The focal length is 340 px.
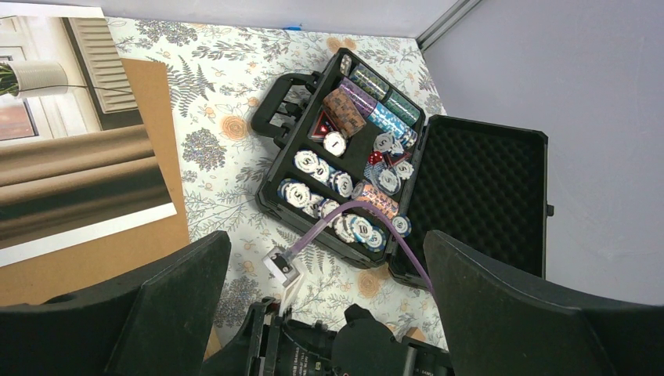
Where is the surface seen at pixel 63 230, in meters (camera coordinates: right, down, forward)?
(-0.288, 0.041, 0.355)

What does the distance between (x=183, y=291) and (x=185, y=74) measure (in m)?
0.462

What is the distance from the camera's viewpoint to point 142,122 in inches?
16.84

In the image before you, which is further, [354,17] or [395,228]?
[354,17]

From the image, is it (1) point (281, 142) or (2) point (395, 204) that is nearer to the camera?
(1) point (281, 142)

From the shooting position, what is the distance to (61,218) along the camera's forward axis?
357mm

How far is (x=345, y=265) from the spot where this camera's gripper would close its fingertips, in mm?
384

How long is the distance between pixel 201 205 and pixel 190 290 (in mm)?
356

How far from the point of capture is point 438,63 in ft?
2.767

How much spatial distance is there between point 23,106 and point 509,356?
0.500m

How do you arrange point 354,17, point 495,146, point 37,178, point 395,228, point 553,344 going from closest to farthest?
point 553,344
point 37,178
point 395,228
point 495,146
point 354,17

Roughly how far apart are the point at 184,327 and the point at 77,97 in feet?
1.395

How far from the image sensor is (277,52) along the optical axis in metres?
0.582

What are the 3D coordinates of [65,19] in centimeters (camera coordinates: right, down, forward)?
(-33.5, -21.5, 41.6)

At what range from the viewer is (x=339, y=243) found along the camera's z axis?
1.542ft

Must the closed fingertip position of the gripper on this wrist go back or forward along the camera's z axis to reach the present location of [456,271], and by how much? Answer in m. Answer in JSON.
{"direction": "back", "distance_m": 0.037}

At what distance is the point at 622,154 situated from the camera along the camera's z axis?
0.601 m

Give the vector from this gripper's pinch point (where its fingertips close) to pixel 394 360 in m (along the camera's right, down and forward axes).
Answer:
(0.050, 0.115, 0.116)

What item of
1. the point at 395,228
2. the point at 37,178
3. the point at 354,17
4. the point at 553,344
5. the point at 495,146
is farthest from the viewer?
the point at 354,17

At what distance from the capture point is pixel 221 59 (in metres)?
0.521

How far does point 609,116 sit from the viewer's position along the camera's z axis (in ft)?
1.975

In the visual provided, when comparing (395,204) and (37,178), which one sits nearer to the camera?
(37,178)

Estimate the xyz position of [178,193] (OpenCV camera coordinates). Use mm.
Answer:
(-197, 3, 424)

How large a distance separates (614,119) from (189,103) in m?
0.718

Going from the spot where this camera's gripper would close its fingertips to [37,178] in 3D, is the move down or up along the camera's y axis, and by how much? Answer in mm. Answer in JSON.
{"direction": "up", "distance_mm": 33}

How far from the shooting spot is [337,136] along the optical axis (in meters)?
0.519

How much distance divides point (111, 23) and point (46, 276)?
333 mm
